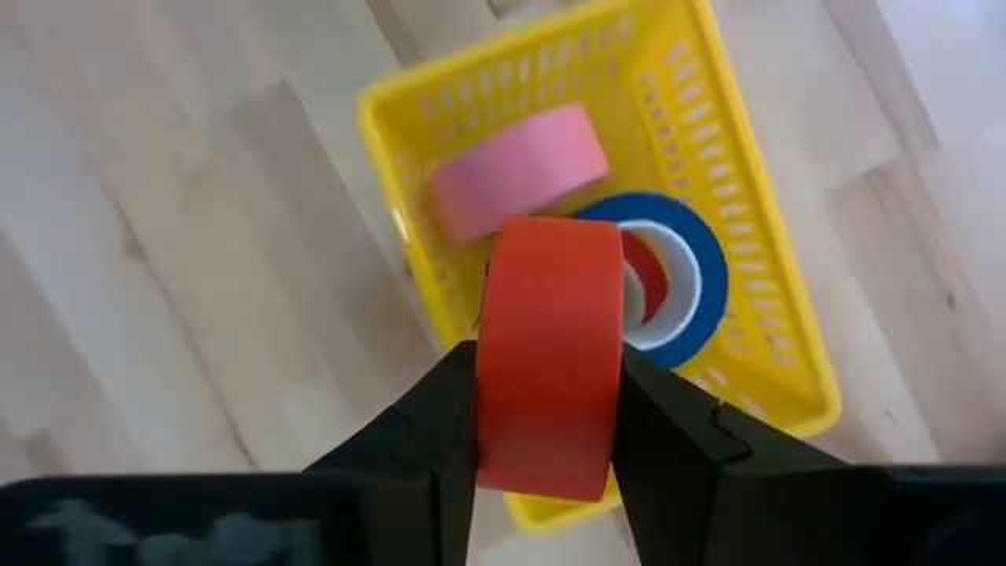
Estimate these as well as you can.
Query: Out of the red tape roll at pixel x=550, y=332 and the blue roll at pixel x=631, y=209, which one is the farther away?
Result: the blue roll
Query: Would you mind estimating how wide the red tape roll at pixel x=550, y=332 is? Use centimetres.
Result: 2.4 cm
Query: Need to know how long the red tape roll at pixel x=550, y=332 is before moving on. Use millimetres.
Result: 53 mm
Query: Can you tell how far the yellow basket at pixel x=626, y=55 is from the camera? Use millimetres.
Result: 190 mm
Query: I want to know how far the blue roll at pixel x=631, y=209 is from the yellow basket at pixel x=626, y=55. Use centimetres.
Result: 7.1 cm
